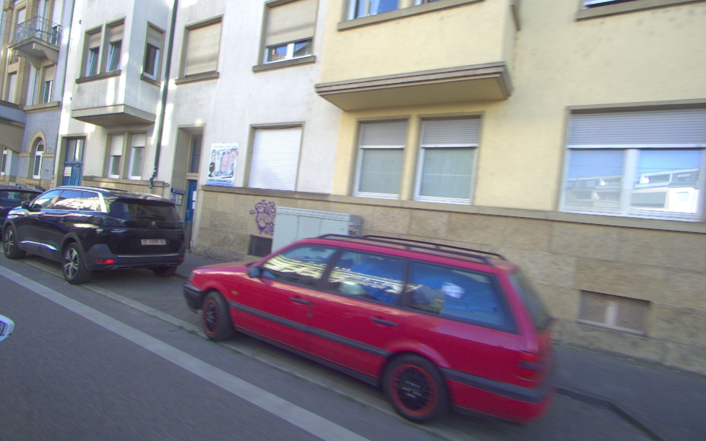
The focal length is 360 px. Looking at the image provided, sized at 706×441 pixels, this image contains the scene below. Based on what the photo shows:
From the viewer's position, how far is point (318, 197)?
8421mm

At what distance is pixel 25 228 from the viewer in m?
7.29

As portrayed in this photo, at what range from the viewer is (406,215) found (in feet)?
24.0

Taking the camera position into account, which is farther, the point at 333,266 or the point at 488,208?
the point at 488,208

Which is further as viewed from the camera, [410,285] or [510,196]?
[510,196]

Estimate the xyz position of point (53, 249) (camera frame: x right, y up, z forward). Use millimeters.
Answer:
(-5479, -339, 6597)

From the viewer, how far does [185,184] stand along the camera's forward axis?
11895 mm

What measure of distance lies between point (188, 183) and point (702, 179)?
12.5 m

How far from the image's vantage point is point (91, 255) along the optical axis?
19.7 ft

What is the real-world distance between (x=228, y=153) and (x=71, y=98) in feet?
25.5

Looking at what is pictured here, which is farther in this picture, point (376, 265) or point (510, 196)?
point (510, 196)

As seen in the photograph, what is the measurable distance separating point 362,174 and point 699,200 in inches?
226

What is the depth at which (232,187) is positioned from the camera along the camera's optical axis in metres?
10.0

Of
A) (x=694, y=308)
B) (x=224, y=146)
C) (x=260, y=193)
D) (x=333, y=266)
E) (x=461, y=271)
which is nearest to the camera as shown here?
(x=461, y=271)

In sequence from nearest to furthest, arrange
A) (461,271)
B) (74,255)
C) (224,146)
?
(461,271), (74,255), (224,146)

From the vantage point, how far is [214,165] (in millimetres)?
10460

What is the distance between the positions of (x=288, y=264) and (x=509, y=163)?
175 inches

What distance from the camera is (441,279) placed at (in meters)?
3.21

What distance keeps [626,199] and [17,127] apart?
81.0ft

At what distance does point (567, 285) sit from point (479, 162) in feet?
8.10

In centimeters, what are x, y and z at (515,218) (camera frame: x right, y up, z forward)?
(279, 20, 628)

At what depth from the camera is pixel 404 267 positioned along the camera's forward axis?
12.4 ft

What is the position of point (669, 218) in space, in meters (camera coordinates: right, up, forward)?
(4.71, 0.18, 5.43)
